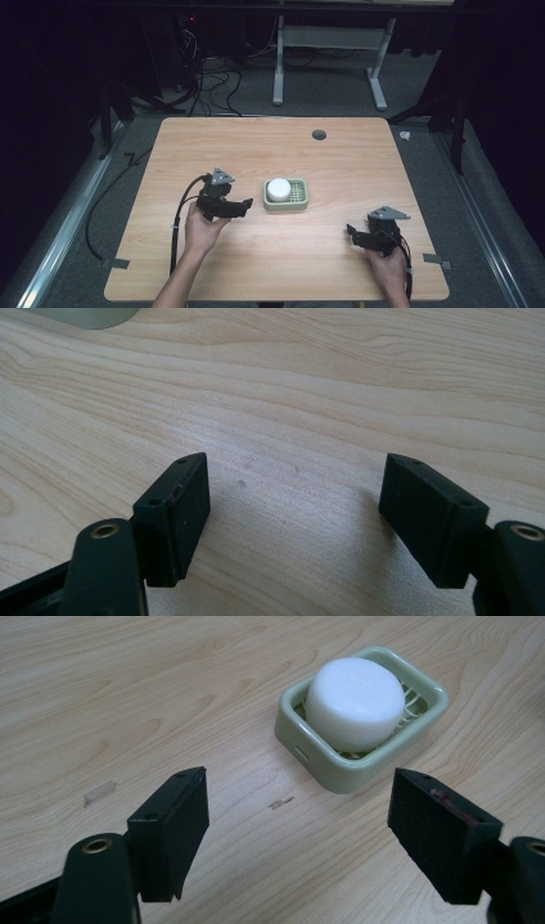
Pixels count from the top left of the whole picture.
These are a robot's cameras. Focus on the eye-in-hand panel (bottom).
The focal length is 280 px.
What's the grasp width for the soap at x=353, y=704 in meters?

0.066

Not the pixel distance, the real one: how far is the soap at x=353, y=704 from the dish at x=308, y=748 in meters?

0.041

